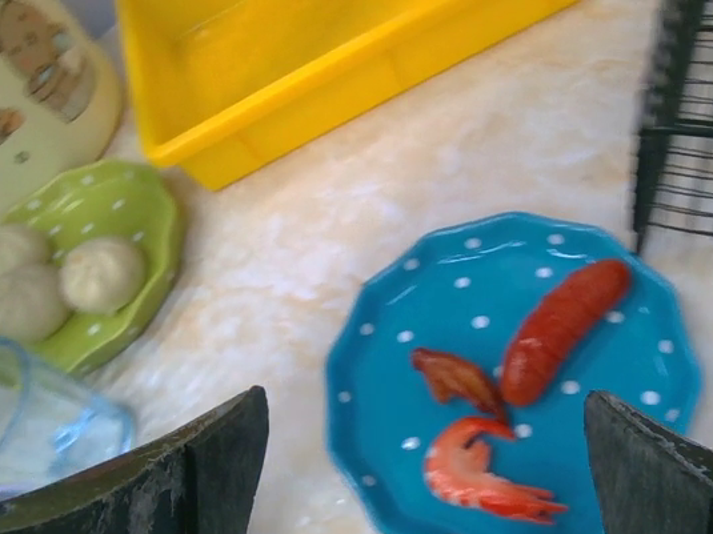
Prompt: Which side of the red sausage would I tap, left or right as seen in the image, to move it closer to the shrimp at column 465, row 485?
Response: right

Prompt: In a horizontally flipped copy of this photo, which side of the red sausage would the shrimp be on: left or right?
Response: right

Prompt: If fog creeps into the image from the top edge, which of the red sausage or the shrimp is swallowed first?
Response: the red sausage

